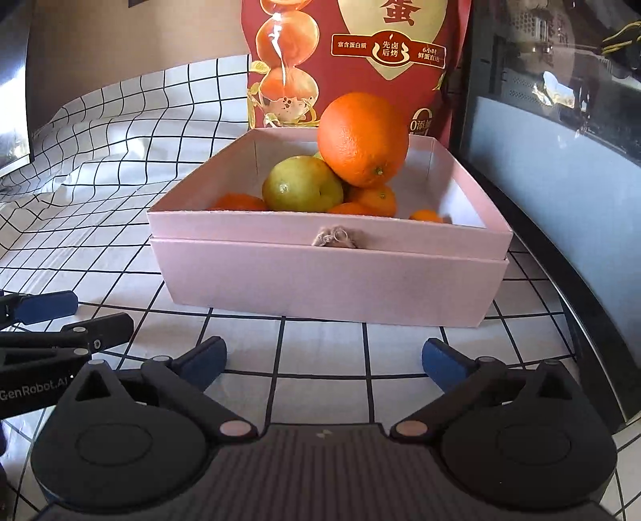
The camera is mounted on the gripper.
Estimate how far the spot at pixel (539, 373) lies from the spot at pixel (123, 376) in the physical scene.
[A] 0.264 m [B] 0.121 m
B
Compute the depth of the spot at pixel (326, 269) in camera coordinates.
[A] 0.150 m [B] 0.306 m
A
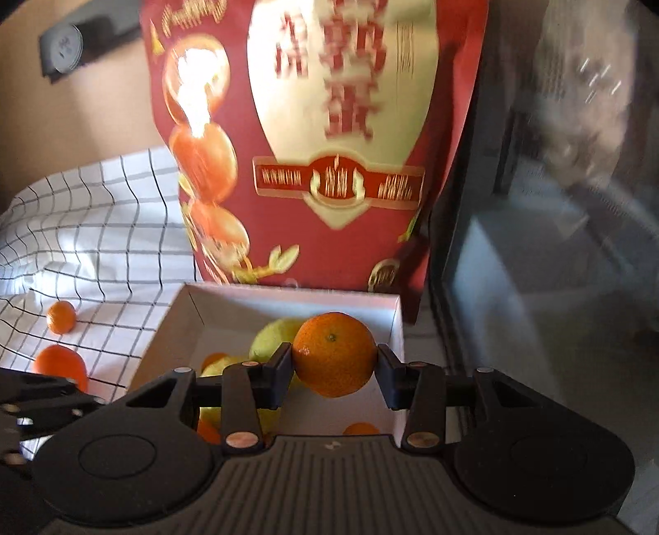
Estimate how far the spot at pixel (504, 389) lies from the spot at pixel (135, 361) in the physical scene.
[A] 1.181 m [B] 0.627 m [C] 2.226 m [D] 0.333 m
D
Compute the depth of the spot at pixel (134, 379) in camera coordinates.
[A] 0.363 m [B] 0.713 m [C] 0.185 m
C
